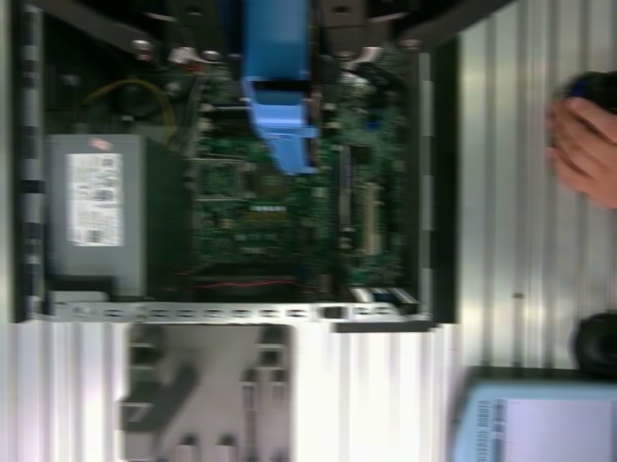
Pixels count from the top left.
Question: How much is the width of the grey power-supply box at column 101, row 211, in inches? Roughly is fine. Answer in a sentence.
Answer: The grey power-supply box at column 101, row 211 is roughly 6 inches across.

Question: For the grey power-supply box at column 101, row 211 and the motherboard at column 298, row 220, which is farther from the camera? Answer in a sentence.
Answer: Between the grey power-supply box at column 101, row 211 and the motherboard at column 298, row 220, the one lying at greater depth is the motherboard.

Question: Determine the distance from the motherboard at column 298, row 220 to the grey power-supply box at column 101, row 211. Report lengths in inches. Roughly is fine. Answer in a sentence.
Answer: The grey power-supply box at column 101, row 211 lies at a distance from the motherboard at column 298, row 220 of about 8 inches.

